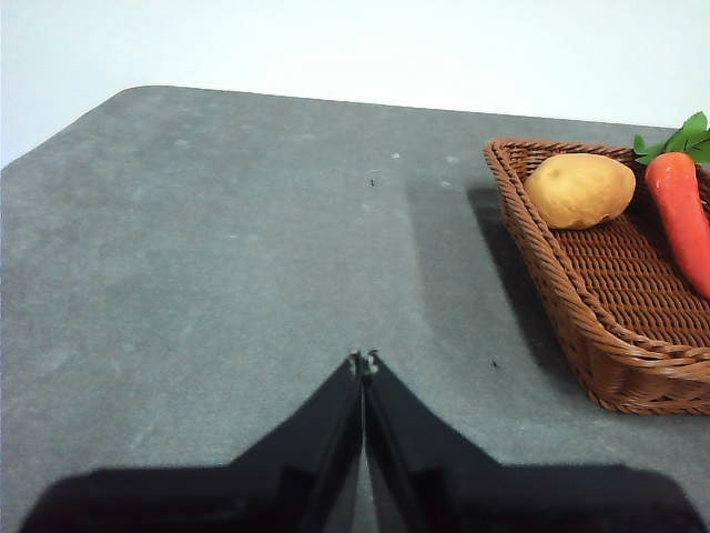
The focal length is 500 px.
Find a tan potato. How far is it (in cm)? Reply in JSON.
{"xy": [578, 191], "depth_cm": 39.0}
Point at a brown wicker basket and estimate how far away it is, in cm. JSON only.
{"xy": [615, 328], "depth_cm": 23.6}
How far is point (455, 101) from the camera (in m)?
0.719
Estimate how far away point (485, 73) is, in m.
0.698
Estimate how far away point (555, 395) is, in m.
0.283
